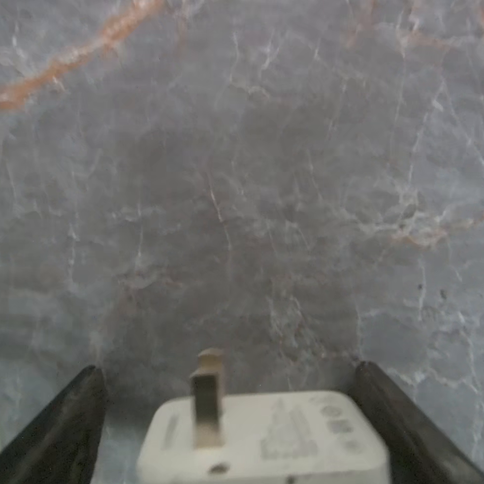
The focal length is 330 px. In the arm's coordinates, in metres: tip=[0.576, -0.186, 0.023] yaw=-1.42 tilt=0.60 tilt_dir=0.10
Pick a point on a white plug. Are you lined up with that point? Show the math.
White plug: pixel (262, 447)
Going straight down, the gripper lands at: (229, 388)
Gap right in the image ≈ 0.006 m
Gap up in the image ≈ -0.002 m
Image right, in the arm's axes = (cos(yaw), sin(yaw)) = (cos(-1.42), sin(-1.42)) = (0.150, -0.989)
Image up, in the arm's axes = (-sin(yaw), cos(yaw)) = (0.989, 0.150)
Move = gap right * image right + gap up * image up = 0.006 * (0.150, -0.989) + (-0.002) * (0.989, 0.150) = (-0.001, -0.006) m
New position = tip + move = (0.576, -0.186) + (-0.001, -0.006) = (0.575, -0.192) m
Distance to move = sqrt((-0.001)^2 + (-0.006)^2) = 0.006 m
Lined up (within 0.02 m)? 0.006 < 0.02, so yes
